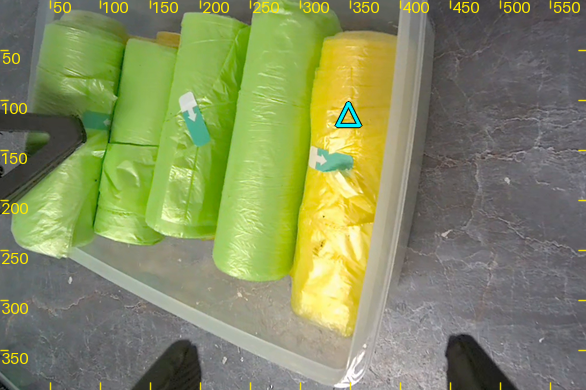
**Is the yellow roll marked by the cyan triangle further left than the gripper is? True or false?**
False

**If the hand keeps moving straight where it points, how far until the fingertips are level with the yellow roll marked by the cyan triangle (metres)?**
Approx. 0.107 m

